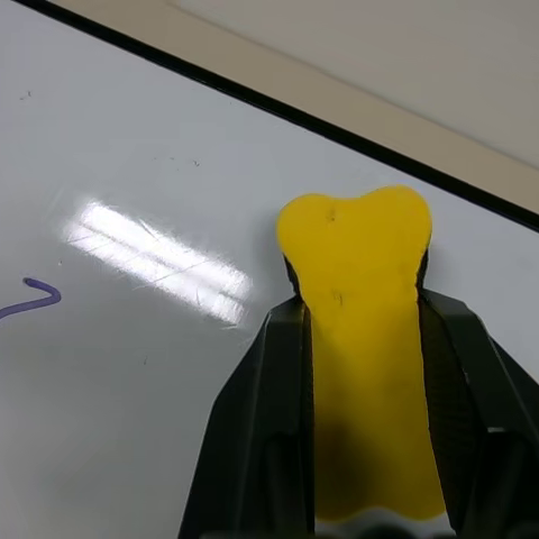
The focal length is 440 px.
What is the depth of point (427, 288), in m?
0.114
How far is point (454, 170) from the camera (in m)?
0.127
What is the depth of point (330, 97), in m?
0.135
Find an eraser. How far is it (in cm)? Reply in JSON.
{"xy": [358, 338], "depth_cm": 9.4}
